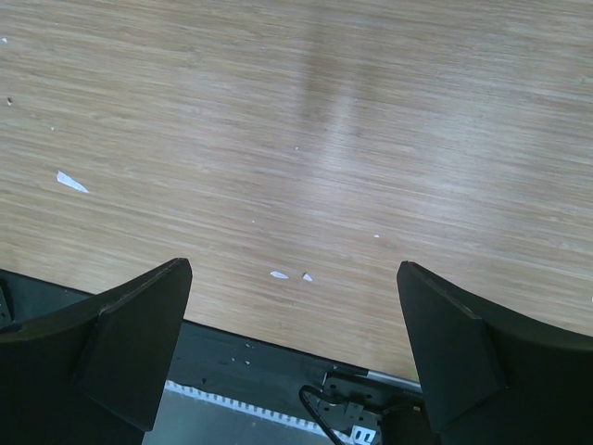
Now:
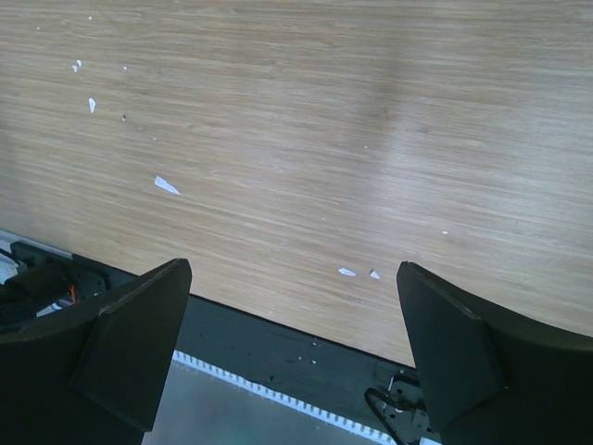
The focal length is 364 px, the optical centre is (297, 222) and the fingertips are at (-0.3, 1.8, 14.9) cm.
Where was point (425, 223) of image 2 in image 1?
[357, 226]
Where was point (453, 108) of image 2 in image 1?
[386, 111]
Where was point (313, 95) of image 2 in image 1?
[239, 89]
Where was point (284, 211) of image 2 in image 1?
[211, 213]
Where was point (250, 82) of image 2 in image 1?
[166, 69]
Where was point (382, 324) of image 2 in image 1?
[315, 324]
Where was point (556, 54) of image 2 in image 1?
[484, 64]
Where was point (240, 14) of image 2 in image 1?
out of view
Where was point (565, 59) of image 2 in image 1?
[493, 70]
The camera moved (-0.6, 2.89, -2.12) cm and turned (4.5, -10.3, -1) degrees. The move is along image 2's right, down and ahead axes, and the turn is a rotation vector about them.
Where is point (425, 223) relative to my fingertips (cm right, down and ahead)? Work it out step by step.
In image 1: (357, 226)
Lens distortion: small
Corrected for the turn = (357, 226) rotated by (-4.5, 10.3, 1) degrees = (427, 257)
Disparity in y = 257 - 223 = 34 px
Pixels from centre = 257 - 222 = 35 px
Depth = (focal length · move down - pixels from centre · move ahead) / disparity = (364 · 2.89 - 35 · (-2.12)) / 34 = (1051.96 - (-74.2)) / 34 = 1126.16 / 34 = 33.1 cm
Right of the camera = (x - centre x) · depth / focal length = (425 - 297) · 33.1 / 364 = 11.6 cm
Down from the camera = (y - centre y) · depth / focal length = (223 - 222) · 33.1 / 364 = 0.1 cm
From the fingertips = (right, down, depth) - fingertips = (11.6, 0.1, 33.1) - (-0.3, 1.8, 14.9) = (11.9, -1.7, 18.2) cm
Between the fingers? no
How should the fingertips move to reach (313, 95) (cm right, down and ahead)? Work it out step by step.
In image 1: (239, 89)
Lens distortion: small
Corrected for the turn = (239, 89) rotated by (-4.5, 10.3, 1) degrees = (308, 122)
Disparity in y = 122 - 95 = 27 px
Pixels from centre = 122 - 222 = -100 px
Depth = (focal length · move down - pixels from centre · move ahead) / disparity = (364 · 2.89 - (-100) · (-2.12)) / 27 = (1051.96 - 212) / 27 = 839.96 / 27 = 31.1 cm
Right of the camera = (x - centre x) · depth / focal length = (313 - 297) · 31.1 / 364 = 1.4 cm
Down from the camera = (y - centre y) · depth / focal length = (95 - 222) · 31.1 / 364 = -10.9 cm
From the fingertips = (right, down, depth) - fingertips = (1.4, -10.9, 31.1) - (-0.3, 1.8, 14.9) = (1.7, -12.7, 16.2) cm
Between the fingers? no
